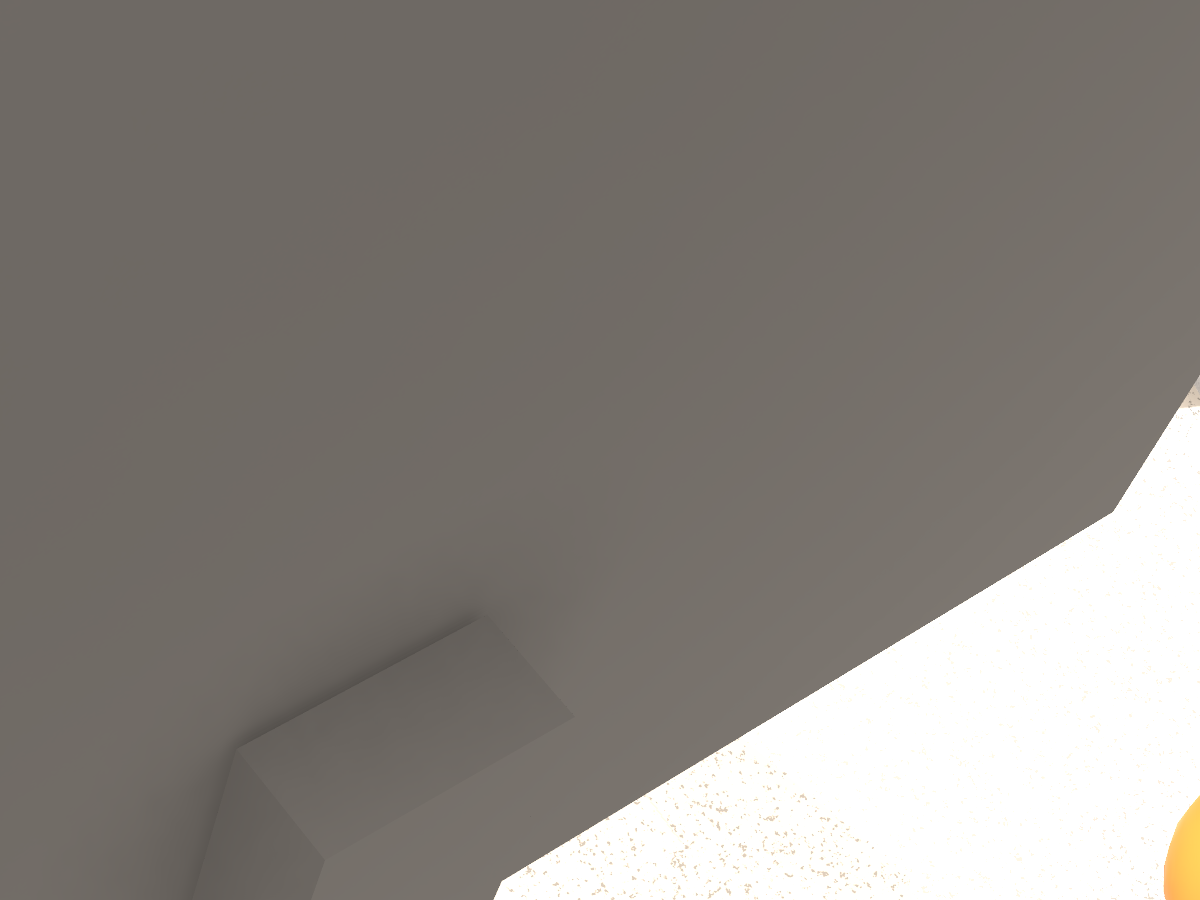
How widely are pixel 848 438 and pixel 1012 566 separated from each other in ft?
0.545

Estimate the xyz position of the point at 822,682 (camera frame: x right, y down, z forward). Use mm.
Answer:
(53, 55, 706)

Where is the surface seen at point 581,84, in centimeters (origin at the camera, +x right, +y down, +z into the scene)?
(-0.3, -5.0, 40.7)

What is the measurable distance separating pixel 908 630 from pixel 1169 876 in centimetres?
16.9

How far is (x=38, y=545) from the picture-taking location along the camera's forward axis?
0.401 meters

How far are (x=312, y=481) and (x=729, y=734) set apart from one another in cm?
26.1

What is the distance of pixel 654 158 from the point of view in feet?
1.440

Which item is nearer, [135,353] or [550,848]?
[135,353]

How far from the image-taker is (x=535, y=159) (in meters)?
0.414

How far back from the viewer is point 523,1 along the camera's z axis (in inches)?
14.97

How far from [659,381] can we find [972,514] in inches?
7.86

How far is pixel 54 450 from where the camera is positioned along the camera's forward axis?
1.263 ft

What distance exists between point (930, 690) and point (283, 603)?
18.27 inches

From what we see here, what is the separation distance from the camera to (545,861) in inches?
32.69

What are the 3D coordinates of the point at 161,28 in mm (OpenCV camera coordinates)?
(-49, -47, 332)

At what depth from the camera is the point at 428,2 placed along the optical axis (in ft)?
1.198

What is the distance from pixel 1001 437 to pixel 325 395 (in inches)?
10.43

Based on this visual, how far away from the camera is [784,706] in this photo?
69.9 centimetres

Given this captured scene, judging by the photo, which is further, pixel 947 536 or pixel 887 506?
pixel 947 536

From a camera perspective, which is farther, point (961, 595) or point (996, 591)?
point (996, 591)

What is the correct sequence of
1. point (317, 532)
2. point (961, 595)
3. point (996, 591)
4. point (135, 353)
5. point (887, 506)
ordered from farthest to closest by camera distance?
1. point (996, 591)
2. point (961, 595)
3. point (887, 506)
4. point (317, 532)
5. point (135, 353)

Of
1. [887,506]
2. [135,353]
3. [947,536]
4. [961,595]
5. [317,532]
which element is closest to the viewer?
[135,353]

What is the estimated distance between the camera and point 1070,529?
75.4 cm
